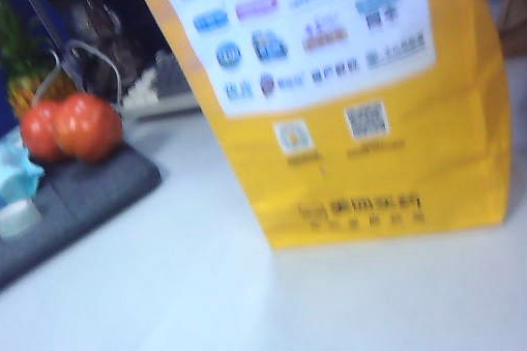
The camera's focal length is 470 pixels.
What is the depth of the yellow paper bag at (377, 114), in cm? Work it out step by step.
Real span ≈ 16.9 cm
Edge pixels: (205, 114), (509, 114)
Span in pixels = 509 - 205 = 304 px
Distance = focal length · real span / span in pixels = 470 · 16.9 / 304 = 26.1 cm
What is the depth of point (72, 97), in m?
0.545
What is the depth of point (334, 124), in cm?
25.4
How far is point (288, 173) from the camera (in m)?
0.289
